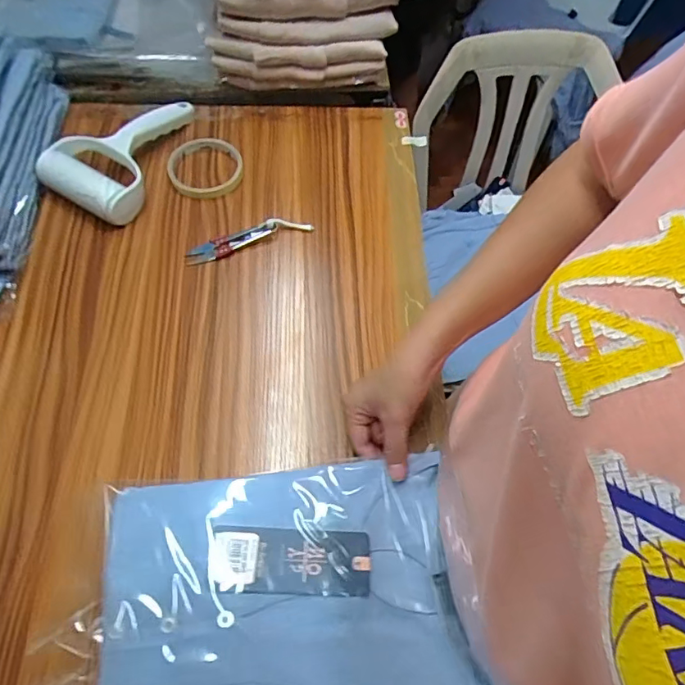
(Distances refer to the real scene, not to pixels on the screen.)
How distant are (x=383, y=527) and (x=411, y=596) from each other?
0.175 ft

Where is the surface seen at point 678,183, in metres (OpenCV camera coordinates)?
(0.117, -0.055, 0.177)

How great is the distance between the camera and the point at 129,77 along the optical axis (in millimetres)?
626

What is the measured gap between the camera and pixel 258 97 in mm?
653

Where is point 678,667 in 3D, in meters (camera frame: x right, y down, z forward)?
(0.095, 0.092, 0.144)

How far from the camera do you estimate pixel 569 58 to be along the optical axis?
0.97 meters

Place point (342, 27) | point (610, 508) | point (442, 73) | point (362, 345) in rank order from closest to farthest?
point (610, 508) < point (362, 345) < point (342, 27) < point (442, 73)

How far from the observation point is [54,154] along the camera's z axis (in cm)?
54.9

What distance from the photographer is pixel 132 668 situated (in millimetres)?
345

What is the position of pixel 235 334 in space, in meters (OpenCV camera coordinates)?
(-0.108, -0.008, 0.511)

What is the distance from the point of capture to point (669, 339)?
0.553 ft

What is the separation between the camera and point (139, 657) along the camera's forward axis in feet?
1.14

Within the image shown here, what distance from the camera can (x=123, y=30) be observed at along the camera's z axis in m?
0.66

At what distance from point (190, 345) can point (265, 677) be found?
0.29m

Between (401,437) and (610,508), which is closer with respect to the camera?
(610,508)

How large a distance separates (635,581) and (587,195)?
27.7 centimetres

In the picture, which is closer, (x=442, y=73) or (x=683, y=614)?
(x=683, y=614)

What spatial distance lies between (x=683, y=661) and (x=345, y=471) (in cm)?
29.3

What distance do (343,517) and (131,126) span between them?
0.48 metres

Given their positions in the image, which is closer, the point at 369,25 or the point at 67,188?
the point at 67,188

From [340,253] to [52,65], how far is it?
1.346 feet

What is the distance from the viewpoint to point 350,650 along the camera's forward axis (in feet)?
1.19

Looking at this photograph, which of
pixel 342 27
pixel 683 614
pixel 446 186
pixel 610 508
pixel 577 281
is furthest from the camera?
pixel 446 186
